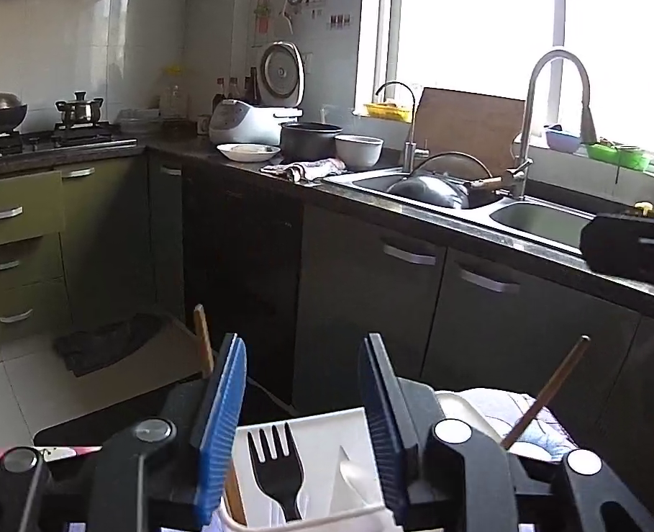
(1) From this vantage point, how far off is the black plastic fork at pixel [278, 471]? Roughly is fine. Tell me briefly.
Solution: About 0.2 meters.
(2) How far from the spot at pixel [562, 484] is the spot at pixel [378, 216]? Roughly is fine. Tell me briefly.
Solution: 0.9 meters
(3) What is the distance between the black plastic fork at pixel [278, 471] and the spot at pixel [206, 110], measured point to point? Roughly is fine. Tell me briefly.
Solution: Somewhere around 2.2 meters.
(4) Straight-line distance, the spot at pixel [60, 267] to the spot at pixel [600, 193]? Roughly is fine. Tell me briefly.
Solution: 1.9 meters
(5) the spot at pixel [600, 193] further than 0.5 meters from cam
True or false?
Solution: true
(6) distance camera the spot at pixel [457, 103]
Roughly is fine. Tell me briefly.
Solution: About 1.3 meters from the camera.
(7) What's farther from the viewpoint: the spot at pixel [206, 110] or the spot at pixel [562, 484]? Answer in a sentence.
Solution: The spot at pixel [206, 110] sits farther back.
